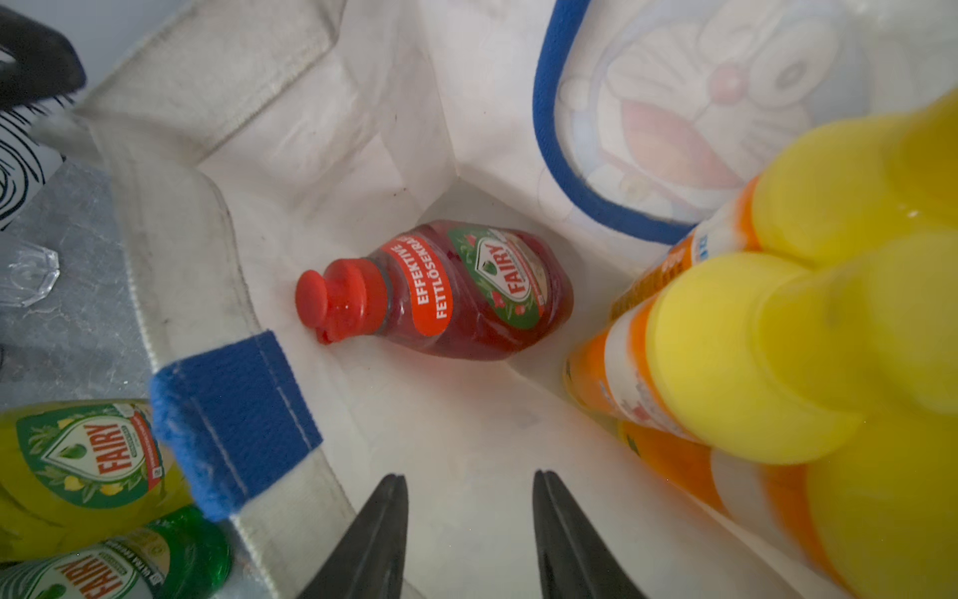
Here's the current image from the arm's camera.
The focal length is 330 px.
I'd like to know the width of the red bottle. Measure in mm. about 75mm
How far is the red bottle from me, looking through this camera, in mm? about 185mm
